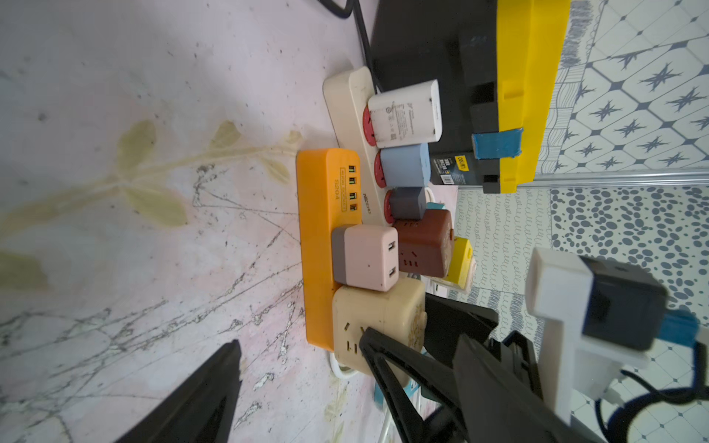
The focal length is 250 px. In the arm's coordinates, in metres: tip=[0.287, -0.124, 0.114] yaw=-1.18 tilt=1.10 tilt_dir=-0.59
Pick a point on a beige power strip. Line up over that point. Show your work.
Beige power strip: pixel (348, 89)
Spot straight below the gripper: (211, 312)
Gap right in the picture ≈ 0.094 m
Gap up in the picture ≈ 0.158 m
Picture right, in the arm's axes = (cos(yaw), sin(yaw)) = (cos(-1.18), sin(-1.18)) = (0.381, -0.925)
Picture up, in the arm's axes = (-sin(yaw), cos(yaw)) = (0.925, 0.381)
Move = gap right × picture right + gap up × picture up = 0.094 × (0.381, -0.925) + 0.158 × (0.925, 0.381) = (0.182, -0.027) m
Goal = tip + move = (0.287, -0.124) + (0.182, -0.027) = (0.469, -0.151) m
Distance to move = √(0.182² + (-0.027)²) = 0.184 m
Lined up already (within 0.02 m)? 0.184 ≥ 0.02, so no
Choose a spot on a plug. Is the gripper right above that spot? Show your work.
Plug: pixel (365, 245)
Spot straight below the gripper: (211, 312)
Gap right in the picture ≈ 0.070 m
Gap up in the picture ≈ 0.035 m
Picture right, in the arm's axes = (cos(yaw), sin(yaw)) = (cos(-1.18), sin(-1.18)) = (0.381, -0.925)
Picture up, in the arm's axes = (-sin(yaw), cos(yaw)) = (0.925, 0.381)
Move = gap right × picture right + gap up × picture up = 0.070 × (0.381, -0.925) + 0.035 × (0.925, 0.381) = (0.059, -0.051) m
Goal = tip + move = (0.287, -0.124) + (0.059, -0.051) = (0.346, -0.175) m
Distance to move = √(0.059² + (-0.051)²) = 0.078 m
Lined up (within 0.02 m)? 0.078 ≥ 0.02, so no
